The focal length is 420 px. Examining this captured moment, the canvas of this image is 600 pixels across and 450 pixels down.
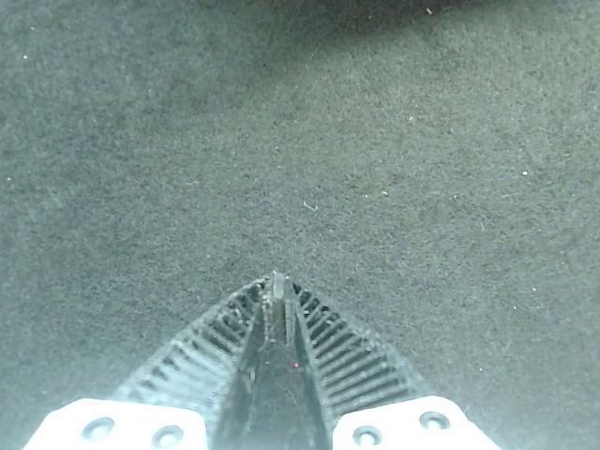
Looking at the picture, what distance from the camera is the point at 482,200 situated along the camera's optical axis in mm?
143

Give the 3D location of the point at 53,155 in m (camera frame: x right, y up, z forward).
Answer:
(-0.086, 0.023, 0.152)

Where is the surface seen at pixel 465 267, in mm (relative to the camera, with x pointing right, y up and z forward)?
(56, -16, 142)

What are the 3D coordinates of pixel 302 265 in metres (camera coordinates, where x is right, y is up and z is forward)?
(0.002, -0.016, 0.144)

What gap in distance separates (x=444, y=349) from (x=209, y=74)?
0.124 m

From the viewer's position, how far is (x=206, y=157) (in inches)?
5.87

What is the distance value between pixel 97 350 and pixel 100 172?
0.200 ft

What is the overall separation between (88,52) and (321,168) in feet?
0.309

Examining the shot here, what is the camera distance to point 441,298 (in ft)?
0.463

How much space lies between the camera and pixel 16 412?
145 millimetres

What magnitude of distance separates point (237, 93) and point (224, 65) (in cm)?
1.1

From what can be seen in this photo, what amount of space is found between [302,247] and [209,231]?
3.3 cm

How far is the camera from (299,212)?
5.74 inches

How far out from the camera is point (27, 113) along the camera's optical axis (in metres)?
0.154

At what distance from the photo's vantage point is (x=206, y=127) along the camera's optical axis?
150 mm

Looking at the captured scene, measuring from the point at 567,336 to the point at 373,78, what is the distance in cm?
10.7

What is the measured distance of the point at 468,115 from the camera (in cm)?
14.6

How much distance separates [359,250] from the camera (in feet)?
0.472
